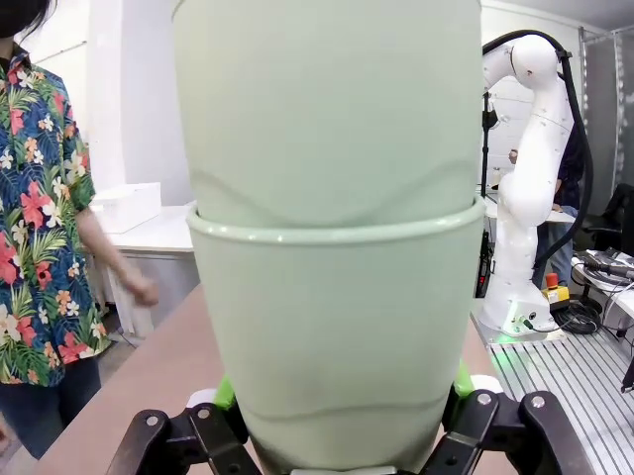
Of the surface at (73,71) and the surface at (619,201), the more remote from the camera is the surface at (73,71).
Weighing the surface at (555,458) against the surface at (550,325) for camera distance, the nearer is the surface at (555,458).
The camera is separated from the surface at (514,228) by 30.2in.
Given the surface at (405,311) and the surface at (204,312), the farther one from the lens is the surface at (204,312).
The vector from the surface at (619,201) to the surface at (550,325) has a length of 89.5in.
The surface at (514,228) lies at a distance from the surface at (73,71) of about 141.9in.
